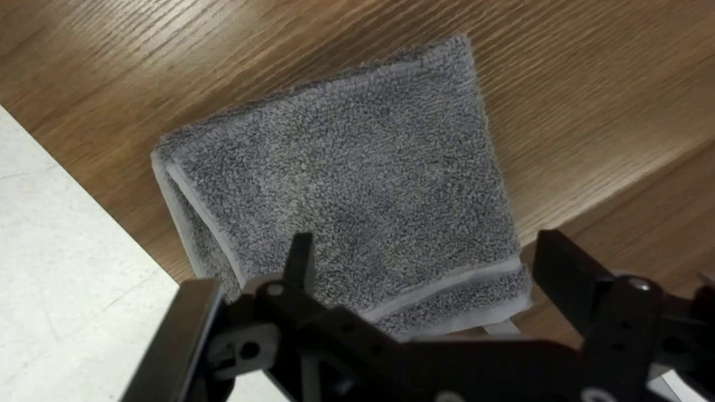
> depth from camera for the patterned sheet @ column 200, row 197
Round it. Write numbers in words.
no patterned sheet in this image
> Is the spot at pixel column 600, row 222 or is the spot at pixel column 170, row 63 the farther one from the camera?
the spot at pixel column 600, row 222
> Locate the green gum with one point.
no green gum in this image
